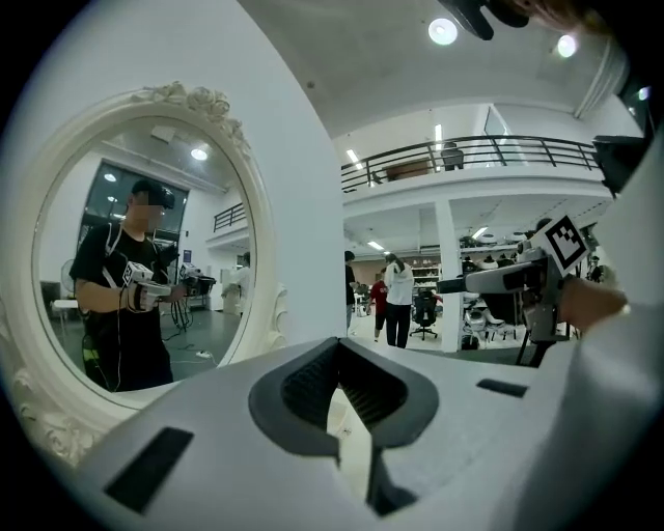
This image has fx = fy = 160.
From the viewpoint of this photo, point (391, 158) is 281.4 cm away.
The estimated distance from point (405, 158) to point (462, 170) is 114.3 cm.
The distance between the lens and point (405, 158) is 262.1 cm.
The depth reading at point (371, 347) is 8.8 cm.
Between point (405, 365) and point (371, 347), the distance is 2.6 cm.
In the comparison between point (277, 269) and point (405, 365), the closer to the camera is point (405, 365).
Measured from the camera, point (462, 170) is 190.8 cm away.
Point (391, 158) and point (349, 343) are 372.1 cm apart.
